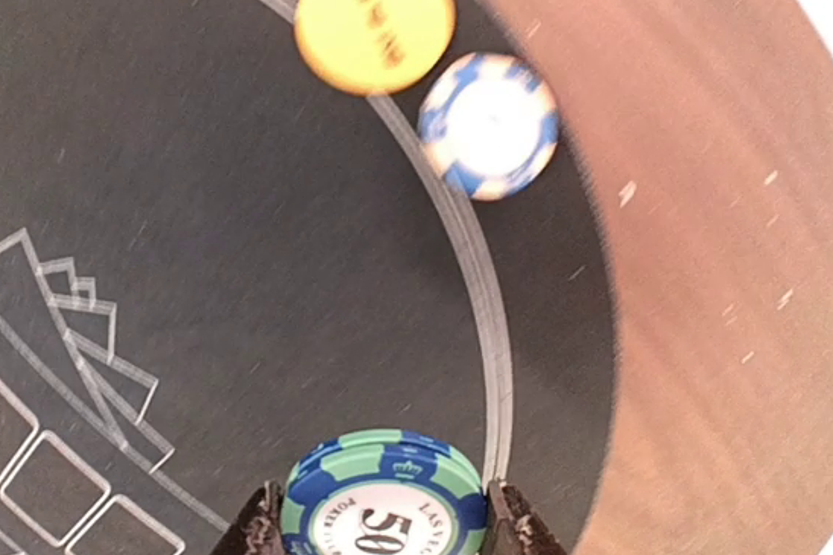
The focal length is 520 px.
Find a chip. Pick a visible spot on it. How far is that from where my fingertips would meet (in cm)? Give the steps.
Where the fingertips would meet: pixel (388, 512), depth ≈ 9.2 cm
Chip: pixel (488, 111), depth ≈ 14.8 cm
Ahead = object depth − fingertip depth = 14.8 − 9.2 = 5.6 cm
Right of the fingertips ≈ 3.1 cm
Down from the fingertips ≈ -9.1 cm
Total distance = √(ahead² + right² + down²) = √(5.6² + 3.1² + (-9.1)²) = 11.1 cm
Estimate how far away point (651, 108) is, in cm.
17.6
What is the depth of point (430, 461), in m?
0.082
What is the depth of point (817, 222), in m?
0.194
